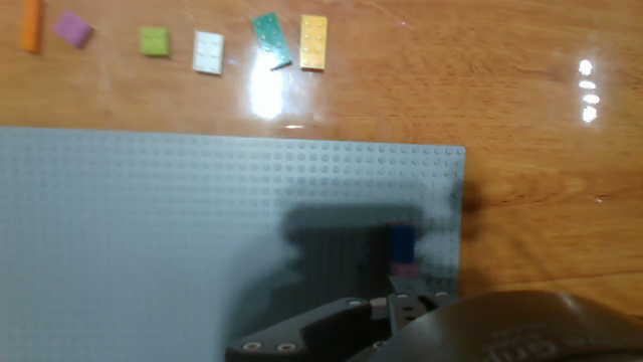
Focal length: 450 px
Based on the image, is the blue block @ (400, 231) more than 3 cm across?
no

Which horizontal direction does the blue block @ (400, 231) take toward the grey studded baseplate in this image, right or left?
left

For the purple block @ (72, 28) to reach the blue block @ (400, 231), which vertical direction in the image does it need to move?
down

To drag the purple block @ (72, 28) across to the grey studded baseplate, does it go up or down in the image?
down

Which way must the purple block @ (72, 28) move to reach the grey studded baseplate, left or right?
right

